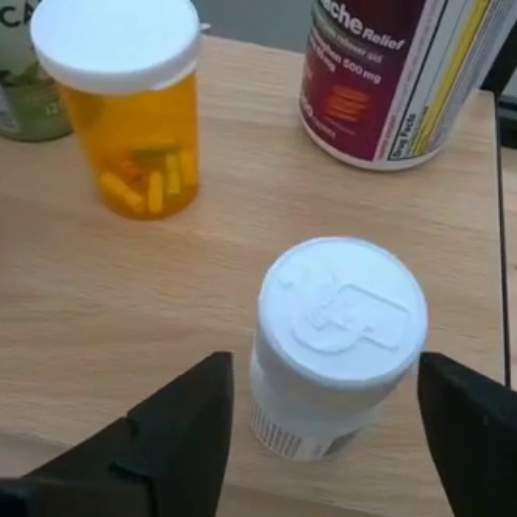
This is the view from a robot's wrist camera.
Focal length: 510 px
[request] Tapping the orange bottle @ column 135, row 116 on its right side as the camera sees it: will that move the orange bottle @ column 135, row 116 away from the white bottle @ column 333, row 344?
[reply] yes
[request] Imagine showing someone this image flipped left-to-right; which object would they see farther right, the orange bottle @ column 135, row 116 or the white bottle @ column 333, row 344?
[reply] the orange bottle
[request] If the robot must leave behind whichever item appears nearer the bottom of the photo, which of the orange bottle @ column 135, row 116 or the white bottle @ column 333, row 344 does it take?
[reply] the orange bottle
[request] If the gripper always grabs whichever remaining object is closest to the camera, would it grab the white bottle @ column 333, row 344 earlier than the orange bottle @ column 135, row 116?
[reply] yes
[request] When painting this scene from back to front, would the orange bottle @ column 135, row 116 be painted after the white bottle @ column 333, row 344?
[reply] no
